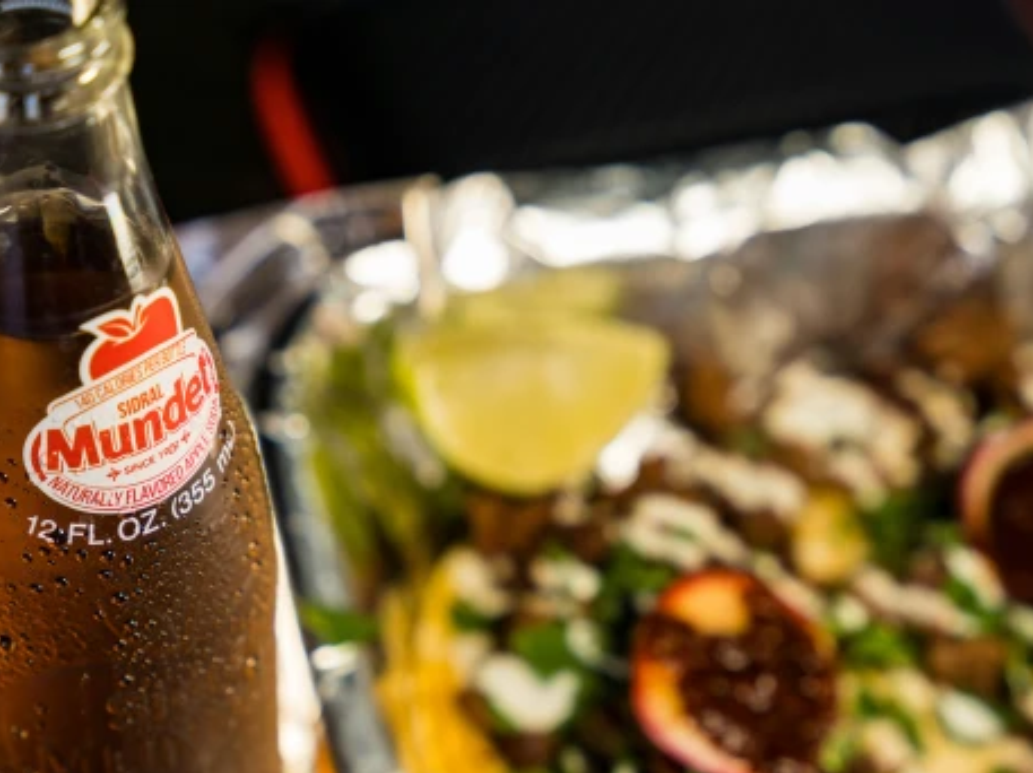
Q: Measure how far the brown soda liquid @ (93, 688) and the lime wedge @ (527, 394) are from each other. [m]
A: 0.171 m
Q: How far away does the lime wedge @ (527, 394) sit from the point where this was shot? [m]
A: 0.566 m
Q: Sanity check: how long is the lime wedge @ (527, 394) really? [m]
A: 0.052 m
